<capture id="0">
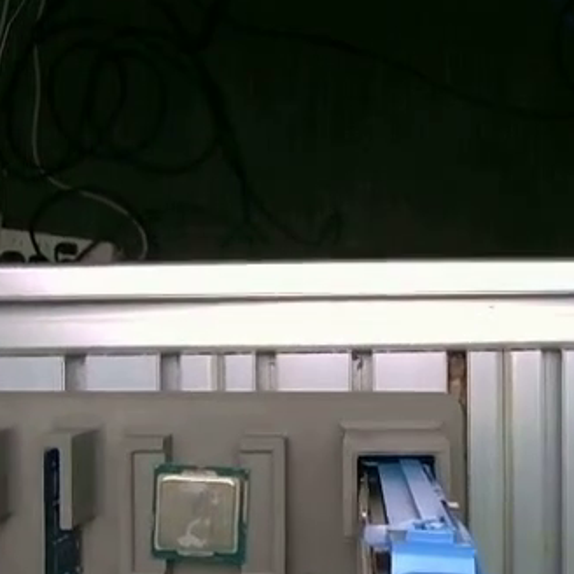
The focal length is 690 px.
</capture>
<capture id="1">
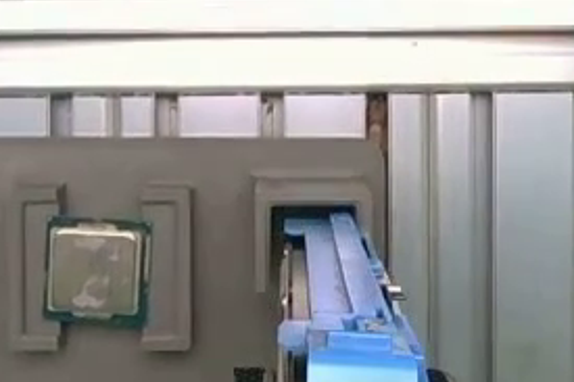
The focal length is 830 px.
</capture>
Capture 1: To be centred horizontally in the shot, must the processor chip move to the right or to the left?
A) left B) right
B
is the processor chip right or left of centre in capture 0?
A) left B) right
A
